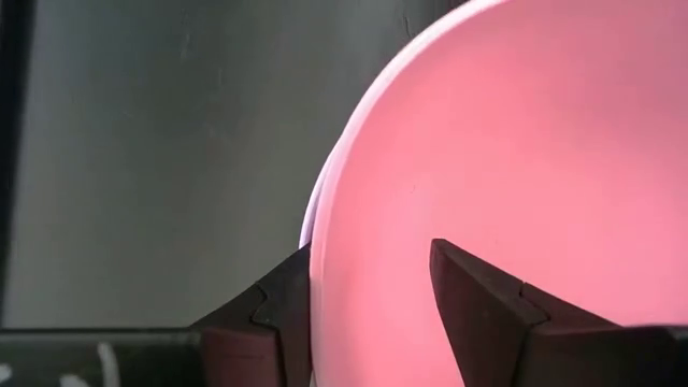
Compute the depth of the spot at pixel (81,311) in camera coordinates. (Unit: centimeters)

25

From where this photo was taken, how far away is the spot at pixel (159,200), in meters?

0.25

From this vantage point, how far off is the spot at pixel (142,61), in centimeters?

25

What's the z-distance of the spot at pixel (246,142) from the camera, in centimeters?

24

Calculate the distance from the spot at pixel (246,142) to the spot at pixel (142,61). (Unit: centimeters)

10

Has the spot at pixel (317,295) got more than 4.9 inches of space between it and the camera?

No

